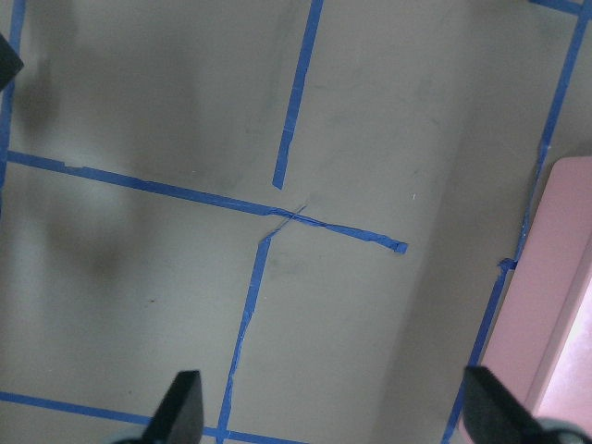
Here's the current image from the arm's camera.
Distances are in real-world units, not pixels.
The estimated distance from point <492, 221> to point <454, 154> is 7.6 cm.
Point <485, 70> sits 38.8 cm from the camera.
The direct distance between point <576, 213> and point <485, 70> works out to 14.7 cm.
The straight-line distance between point <332, 259> and point <314, 279> is 2.7 cm.
Checking point <492, 221> against point <576, 213>, the one with less depth is point <576, 213>.
